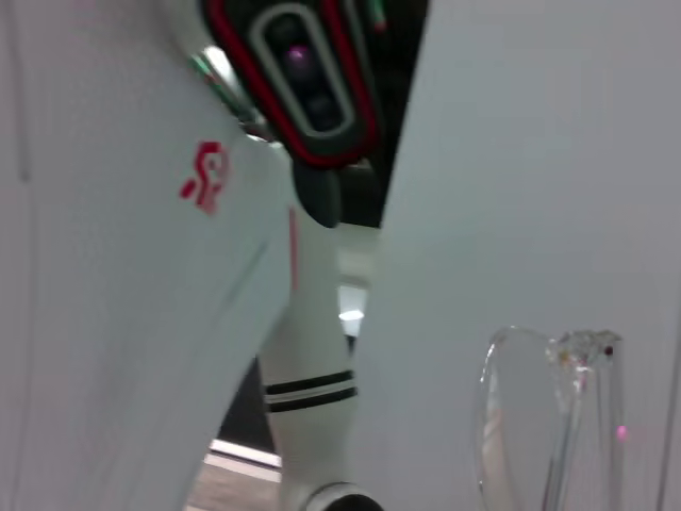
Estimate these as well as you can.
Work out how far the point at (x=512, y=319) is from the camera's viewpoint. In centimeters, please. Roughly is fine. 80
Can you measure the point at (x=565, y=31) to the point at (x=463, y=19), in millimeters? 142
